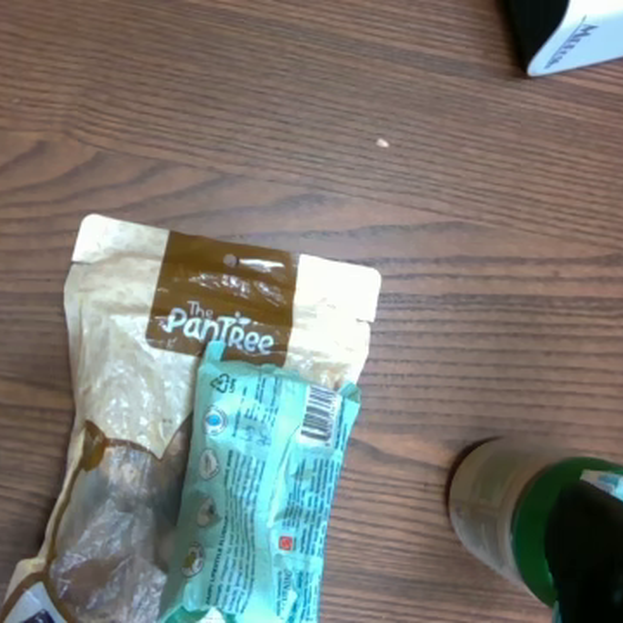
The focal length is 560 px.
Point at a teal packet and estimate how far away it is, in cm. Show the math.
Pixel: (262, 492)
Endpoints: (183, 481), (330, 505)
Apparent span = √((330 - 183)² + (505 - 481)²) = 149 px
Physical span ≈ 6.5 cm
Depth = focal length · physical span / apparent span = 560 · 6.5 / 149 = 24.4 cm
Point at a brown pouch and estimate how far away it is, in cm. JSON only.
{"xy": [208, 321], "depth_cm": 27.3}
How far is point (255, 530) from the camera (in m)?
0.228
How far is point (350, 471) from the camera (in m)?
0.294
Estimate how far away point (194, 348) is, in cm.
26.8
